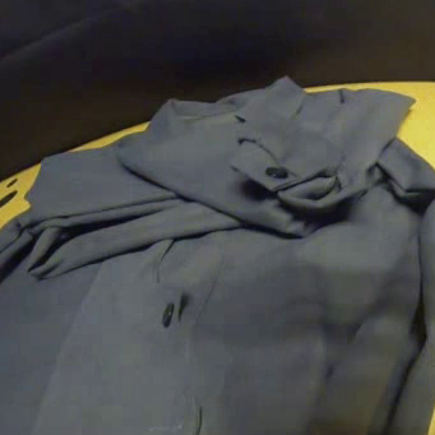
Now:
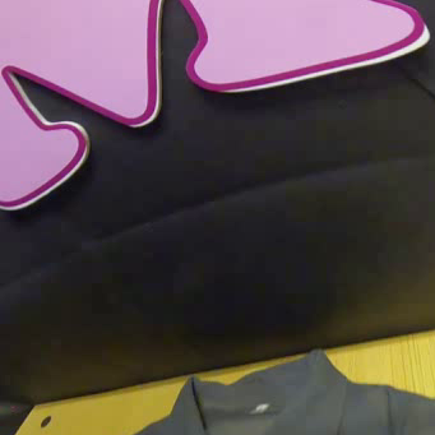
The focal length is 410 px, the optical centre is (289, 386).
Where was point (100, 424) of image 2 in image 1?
hidden
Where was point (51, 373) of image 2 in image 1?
[39, 125]
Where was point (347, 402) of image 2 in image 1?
[303, 110]
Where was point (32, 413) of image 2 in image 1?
out of view
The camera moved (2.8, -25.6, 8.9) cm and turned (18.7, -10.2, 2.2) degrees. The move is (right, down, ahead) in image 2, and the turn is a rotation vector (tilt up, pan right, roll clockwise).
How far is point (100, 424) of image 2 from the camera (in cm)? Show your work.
In image 1: hidden, so can't triangulate
Depth ≈ 54.4 cm
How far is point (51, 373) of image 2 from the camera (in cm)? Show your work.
In image 1: (39, 125)
Lens distortion: too large to triangulate
Depth ≈ 51.5 cm
